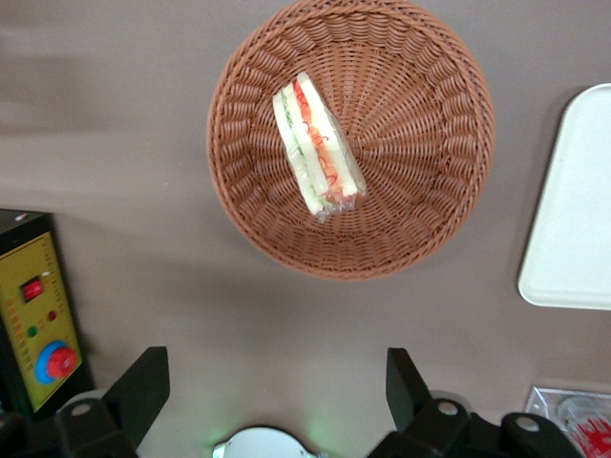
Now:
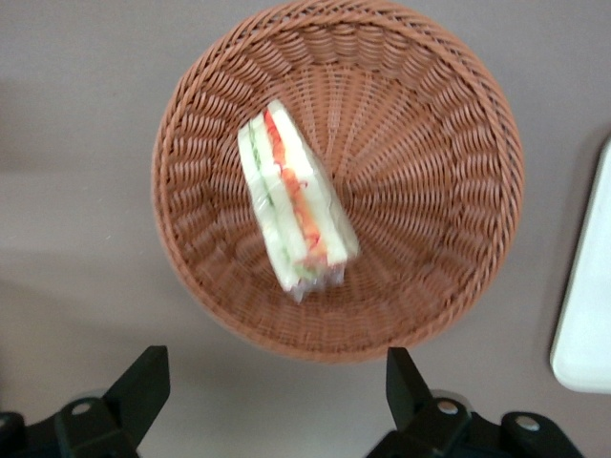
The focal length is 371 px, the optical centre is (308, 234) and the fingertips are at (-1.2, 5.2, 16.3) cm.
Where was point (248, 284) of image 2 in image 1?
[279, 220]
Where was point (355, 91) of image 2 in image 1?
[365, 64]
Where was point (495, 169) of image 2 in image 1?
[473, 127]
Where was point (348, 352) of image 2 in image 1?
[357, 271]
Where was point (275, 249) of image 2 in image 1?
[305, 185]
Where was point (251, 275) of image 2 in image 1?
[280, 213]
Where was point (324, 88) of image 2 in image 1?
[340, 61]
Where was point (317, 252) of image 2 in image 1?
[335, 187]
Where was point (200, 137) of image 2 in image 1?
[243, 102]
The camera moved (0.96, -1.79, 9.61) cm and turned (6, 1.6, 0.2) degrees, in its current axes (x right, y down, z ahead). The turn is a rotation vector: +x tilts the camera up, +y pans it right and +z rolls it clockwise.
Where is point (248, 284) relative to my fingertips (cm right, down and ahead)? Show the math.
Same point in image 1: (279, 220)
Lens distortion: small
Corrected for the turn = (279, 220) rotated by (-6, -1.6, -0.2) degrees = (269, 259)
Parallax in y = 259 - 284 = -25 px
Pixels from centre = 259 - 234 = 25 px
Depth = (focal length · move down - pixels from centre · move ahead) / parallax = (371 · (-1.79) - 25 · 9.61) / (-25) = (-664.09 - 240.25) / (-25) = -904.34 / (-25) = 36.2 cm
Right of the camera = (x - centre x) · depth / focal length = (248 - 308) · 36.2 / 371 = -5.9 cm
Down from the camera = (y - centre y) · depth / focal length = (284 - 234) · 36.2 / 371 = 4.9 cm
Offset = (right, down, depth) - fingertips = (-5.9, 4.9, 36.2) - (-1.2, 5.2, 16.3) = (-4.7, -0.3, 19.9) cm
Is that point where the fingertips would close? no
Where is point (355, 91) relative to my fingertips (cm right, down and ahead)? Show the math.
Same point in image 1: (365, 64)
Lens distortion: small
Corrected for the turn = (365, 64) rotated by (-6, -1.6, -0.2) degrees = (352, 109)
Parallax in y = 109 - 91 = 18 px
Pixels from centre = 109 - 234 = -125 px
Depth = (focal length · move down - pixels from centre · move ahead) / parallax = (371 · (-1.79) - (-125) · 9.61) / 18 = (-664.09 - (-1201.25)) / 18 = 537.16 / 18 = 29.8 cm
Right of the camera = (x - centre x) · depth / focal length = (355 - 308) · 29.8 / 371 = 3.8 cm
Down from the camera = (y - centre y) · depth / focal length = (91 - 234) · 29.8 / 371 = -11.5 cm
Offset = (right, down, depth) - fingertips = (3.8, -11.5, 29.8) - (-1.2, 5.2, 16.3) = (5.0, -16.7, 13.5) cm
Is that point where the fingertips would close? no
